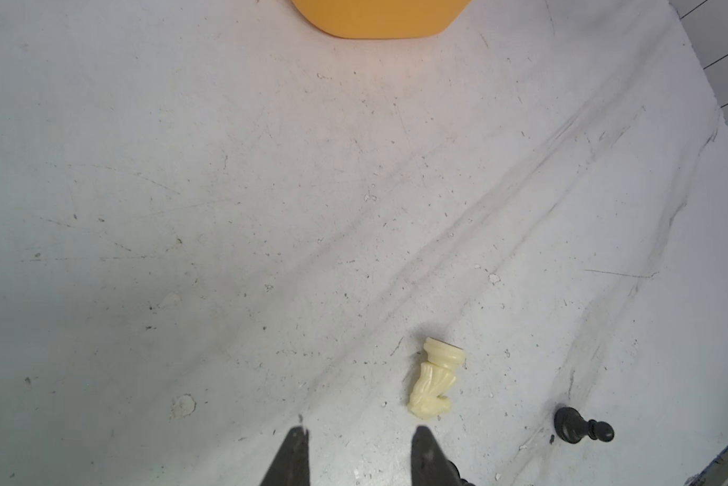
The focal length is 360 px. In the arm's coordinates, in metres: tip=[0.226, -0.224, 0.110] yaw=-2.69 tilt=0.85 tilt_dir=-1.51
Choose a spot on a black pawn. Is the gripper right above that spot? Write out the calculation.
Black pawn: at (572, 427)
Where the gripper would land: (276, 403)
Offset right in the picture ≈ 0.191 m
Offset up in the picture ≈ -0.021 m
Picture right, in the arm's axes = (cos(yaw), sin(yaw)) = (cos(-2.69), sin(-2.69)) = (-0.900, -0.436)
Picture up, in the arm's axes = (-sin(yaw), cos(yaw)) = (0.436, -0.900)
Move = offset right * picture right + offset up * picture up = 0.191 * (-0.900, -0.436) + (-0.021) * (0.436, -0.900) = (-0.181, -0.064) m
New position = tip + move = (0.226, -0.224) + (-0.181, -0.064) = (0.045, -0.288) m
Distance to move = sqrt((-0.181)^2 + (-0.064)^2) = 0.192 m
Lined up (within 0.02 m)? 0.192 >= 0.02, so no
